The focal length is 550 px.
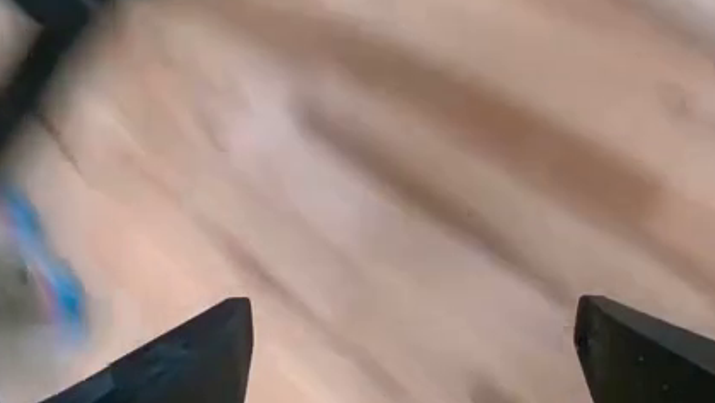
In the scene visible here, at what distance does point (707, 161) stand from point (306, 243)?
0.235 meters

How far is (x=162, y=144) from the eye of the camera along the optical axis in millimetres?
435

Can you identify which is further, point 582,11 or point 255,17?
point 255,17

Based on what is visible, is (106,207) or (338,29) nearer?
(338,29)

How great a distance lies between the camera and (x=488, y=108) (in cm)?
33.8

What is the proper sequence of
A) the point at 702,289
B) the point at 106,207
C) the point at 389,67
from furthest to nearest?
the point at 106,207
the point at 389,67
the point at 702,289

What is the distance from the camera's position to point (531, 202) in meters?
0.314

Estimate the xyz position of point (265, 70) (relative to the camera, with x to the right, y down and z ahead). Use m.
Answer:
(-0.067, -0.096, 0.413)

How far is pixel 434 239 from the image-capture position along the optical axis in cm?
33.1

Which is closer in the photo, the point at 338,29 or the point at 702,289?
the point at 702,289

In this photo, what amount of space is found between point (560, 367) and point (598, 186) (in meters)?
0.100

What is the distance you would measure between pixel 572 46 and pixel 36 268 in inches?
17.25

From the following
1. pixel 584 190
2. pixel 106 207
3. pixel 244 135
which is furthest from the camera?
pixel 106 207

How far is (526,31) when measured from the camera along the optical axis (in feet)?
1.117

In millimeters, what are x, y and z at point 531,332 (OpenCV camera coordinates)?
(95, 71, 296)

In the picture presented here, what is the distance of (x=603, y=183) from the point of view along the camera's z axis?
30.1 cm

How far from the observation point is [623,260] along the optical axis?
28.7 cm

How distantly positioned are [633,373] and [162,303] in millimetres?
367

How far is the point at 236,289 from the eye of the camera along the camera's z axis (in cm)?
37.7

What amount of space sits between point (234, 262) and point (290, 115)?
110 mm

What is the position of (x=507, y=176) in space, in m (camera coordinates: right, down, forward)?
(0.088, -0.014, 0.323)

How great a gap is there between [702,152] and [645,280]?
0.242ft

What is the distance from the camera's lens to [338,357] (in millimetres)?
336
